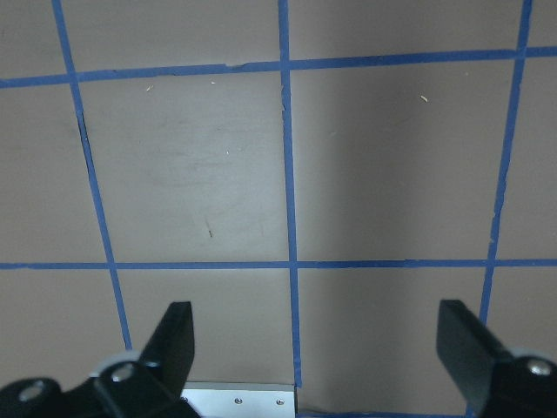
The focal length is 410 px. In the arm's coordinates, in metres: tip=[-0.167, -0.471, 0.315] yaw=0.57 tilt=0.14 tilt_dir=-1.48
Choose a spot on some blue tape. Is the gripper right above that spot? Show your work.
Blue tape: at (507, 139)
Going straight down, the gripper lands at: (319, 150)
Error right in the image ~ 0.204 m
Error up in the image ~ 0.011 m
Image right, in the arm's axes = (cos(yaw), sin(yaw)) = (cos(0.57), sin(0.57)) = (0.842, 0.540)
Image up, in the arm's axes = (-sin(yaw), cos(yaw)) = (-0.540, 0.842)
Move = error right * image right + error up * image up = 0.204 * (0.842, 0.540) + 0.011 * (-0.540, 0.842) = (0.166, 0.119) m
New position = tip + move = (-0.167, -0.471) + (0.166, 0.119) = (-0.001, -0.352) m
Distance to move = sqrt(0.166**2 + 0.119**2) = 0.204 m
Lined up (within 0.02 m)? 0.204 >= 0.02, so no
